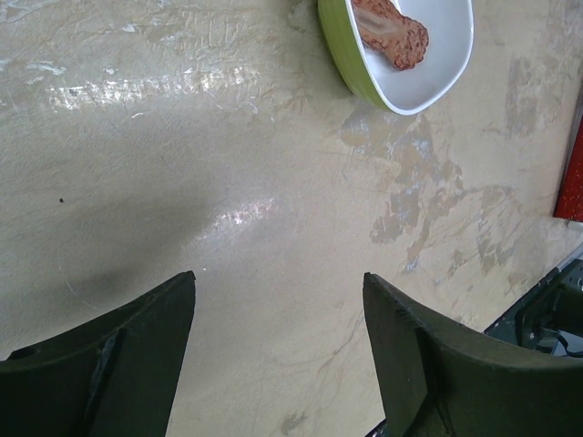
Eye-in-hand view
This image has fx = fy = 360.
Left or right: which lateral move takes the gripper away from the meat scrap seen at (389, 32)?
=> left
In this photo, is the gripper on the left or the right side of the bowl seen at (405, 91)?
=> left
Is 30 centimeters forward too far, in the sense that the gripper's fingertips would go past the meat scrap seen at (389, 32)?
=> Yes.
